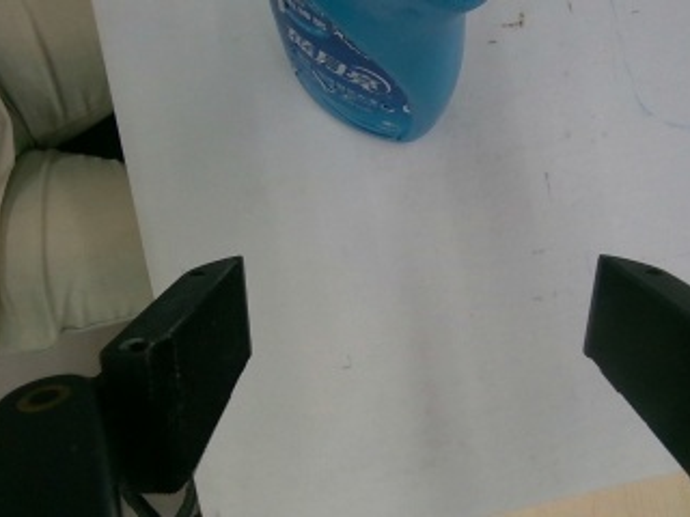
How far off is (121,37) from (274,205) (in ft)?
0.44

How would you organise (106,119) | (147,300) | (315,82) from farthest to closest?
(106,119) > (147,300) > (315,82)

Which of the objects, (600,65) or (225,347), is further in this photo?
(600,65)

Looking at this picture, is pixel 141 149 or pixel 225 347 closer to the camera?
pixel 225 347

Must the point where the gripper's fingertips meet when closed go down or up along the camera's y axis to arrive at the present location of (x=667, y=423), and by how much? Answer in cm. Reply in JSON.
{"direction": "down", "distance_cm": 2.2}

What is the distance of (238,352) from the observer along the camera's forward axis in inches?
3.77

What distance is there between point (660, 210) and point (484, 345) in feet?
0.43

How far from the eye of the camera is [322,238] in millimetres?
270

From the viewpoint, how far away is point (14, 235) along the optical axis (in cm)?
39.3

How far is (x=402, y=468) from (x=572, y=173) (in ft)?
0.64

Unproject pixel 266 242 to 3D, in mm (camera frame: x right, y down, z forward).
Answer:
(-44, -9, 272)

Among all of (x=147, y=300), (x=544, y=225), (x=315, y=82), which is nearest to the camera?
(x=315, y=82)

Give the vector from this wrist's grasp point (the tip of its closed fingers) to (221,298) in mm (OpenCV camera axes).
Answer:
(-39, 1, -24)

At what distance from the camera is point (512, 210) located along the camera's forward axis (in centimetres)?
26.5

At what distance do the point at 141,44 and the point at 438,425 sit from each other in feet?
0.92

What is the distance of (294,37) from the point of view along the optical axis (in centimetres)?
19.4

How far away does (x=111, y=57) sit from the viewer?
28.1 cm

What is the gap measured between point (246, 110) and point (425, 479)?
0.768 ft

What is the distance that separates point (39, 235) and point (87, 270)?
46mm

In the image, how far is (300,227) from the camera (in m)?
0.27

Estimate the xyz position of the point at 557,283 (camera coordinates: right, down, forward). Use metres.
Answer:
(0.122, 0.014, 0.262)

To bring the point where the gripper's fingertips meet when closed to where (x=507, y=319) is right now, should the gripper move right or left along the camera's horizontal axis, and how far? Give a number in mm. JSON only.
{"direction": "right", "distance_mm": 77}

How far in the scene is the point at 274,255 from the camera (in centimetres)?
27.1

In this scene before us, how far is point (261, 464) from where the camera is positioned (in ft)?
0.87

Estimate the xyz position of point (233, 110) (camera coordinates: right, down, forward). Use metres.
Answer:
(-0.064, -0.086, 0.276)

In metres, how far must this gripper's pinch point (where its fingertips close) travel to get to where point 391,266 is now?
0.16
